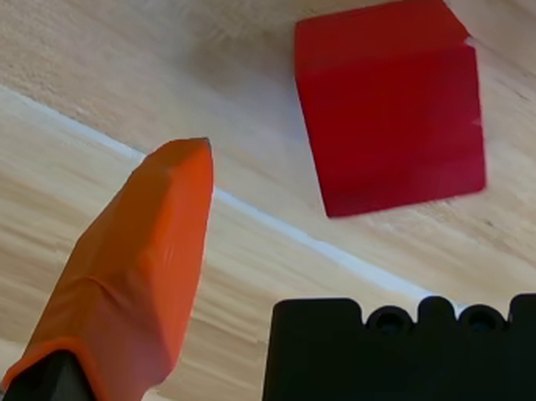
Can the hand, opened 2 inches, get around the red cube?
A. Yes
B. No
-> A
So how far away from us is the red cube in this picture?
A. 5 inches
B. 8 inches
-> A
